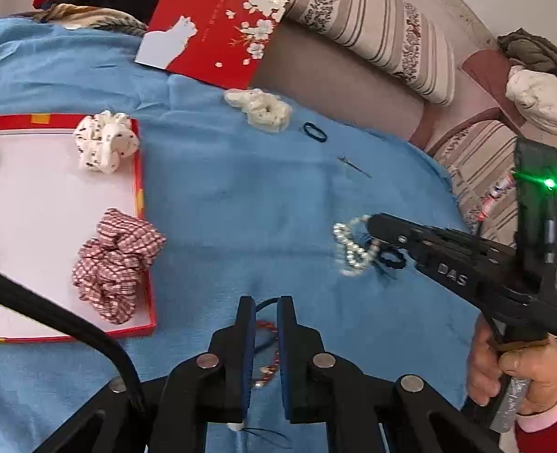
the spot at pixel (487, 273) camera distance - 0.12 m
the spot at pixel (320, 382) camera distance - 0.07 m
the spot at pixel (55, 360) camera distance - 0.15 m
the spot at pixel (98, 69) camera distance - 0.37 m
the spot at pixel (205, 291) camera distance - 0.26 m
the spot at pixel (119, 79) camera distance - 0.38 m
sensor-to-spot at pixel (105, 382) distance - 0.16 m
Euclidean the spot at pixel (105, 382)–the spot at pixel (119, 79) - 0.45 m
